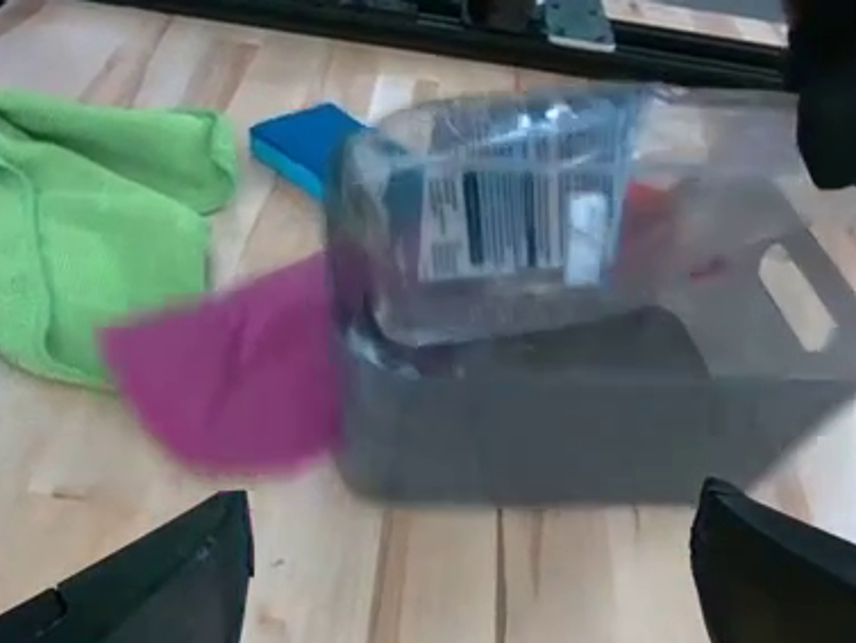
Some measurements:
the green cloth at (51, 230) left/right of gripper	left
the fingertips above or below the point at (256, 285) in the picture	below
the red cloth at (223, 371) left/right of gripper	left
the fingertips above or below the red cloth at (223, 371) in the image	below
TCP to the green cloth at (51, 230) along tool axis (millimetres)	257
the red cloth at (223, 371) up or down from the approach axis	down
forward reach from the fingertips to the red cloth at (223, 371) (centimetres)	19.9
